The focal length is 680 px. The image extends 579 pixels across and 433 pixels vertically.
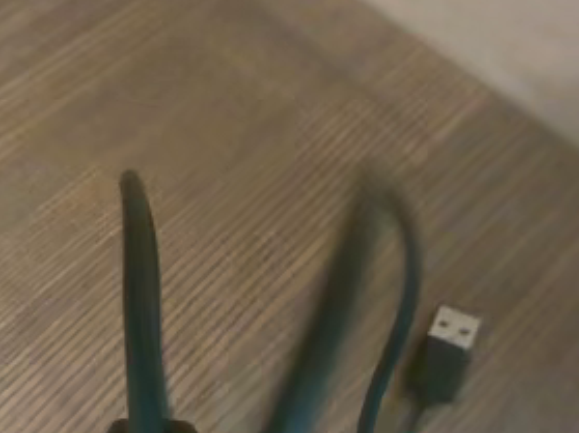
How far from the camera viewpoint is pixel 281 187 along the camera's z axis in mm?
233

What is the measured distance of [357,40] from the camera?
0.893 ft

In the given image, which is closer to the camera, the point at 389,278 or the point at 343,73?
the point at 389,278

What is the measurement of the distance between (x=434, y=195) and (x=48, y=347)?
13.9 cm

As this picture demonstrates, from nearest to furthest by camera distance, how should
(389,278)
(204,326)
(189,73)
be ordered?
(204,326), (389,278), (189,73)

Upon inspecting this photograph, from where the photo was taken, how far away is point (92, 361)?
0.19 metres

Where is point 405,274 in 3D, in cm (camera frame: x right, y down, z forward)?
(3.6, 1.9, 22.8)

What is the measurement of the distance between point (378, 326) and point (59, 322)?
98 millimetres

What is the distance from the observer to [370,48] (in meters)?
0.27

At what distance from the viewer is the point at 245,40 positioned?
261mm

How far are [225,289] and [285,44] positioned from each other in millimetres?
105

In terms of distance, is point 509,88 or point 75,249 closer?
point 75,249

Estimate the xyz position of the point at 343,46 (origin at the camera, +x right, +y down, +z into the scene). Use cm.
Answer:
(2.0, -6.6, 26.9)

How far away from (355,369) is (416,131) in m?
0.09

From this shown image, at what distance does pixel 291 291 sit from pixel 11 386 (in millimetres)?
90

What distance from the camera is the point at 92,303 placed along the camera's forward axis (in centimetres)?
20.0

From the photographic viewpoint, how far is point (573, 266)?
0.798 ft

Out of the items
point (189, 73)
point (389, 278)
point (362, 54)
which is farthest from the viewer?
point (362, 54)

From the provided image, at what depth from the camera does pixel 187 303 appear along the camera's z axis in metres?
0.21

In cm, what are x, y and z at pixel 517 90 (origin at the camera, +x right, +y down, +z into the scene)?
(8.3, -4.7, 27.1)

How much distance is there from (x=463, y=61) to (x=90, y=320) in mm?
173

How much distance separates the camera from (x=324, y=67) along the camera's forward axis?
0.861 feet
